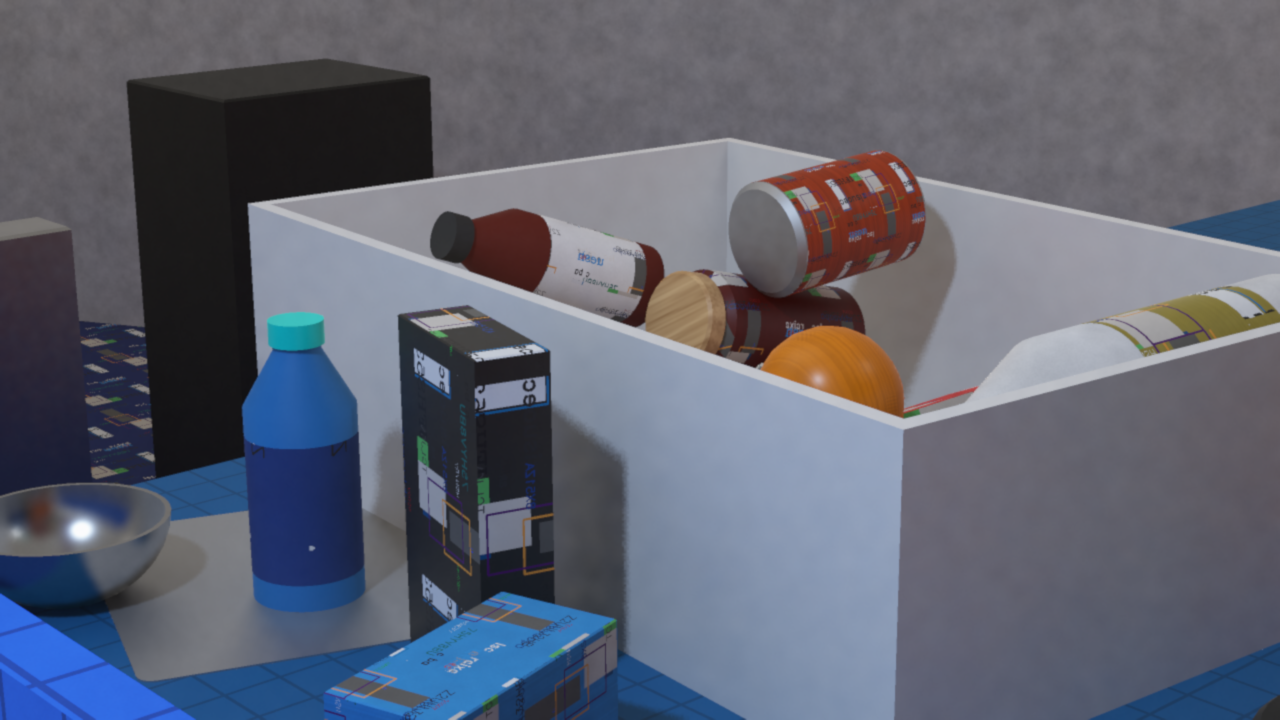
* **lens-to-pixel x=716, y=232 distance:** 1.5 metres
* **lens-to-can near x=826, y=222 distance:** 1.2 metres
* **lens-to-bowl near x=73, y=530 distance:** 1.2 metres
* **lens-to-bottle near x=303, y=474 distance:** 1.1 metres
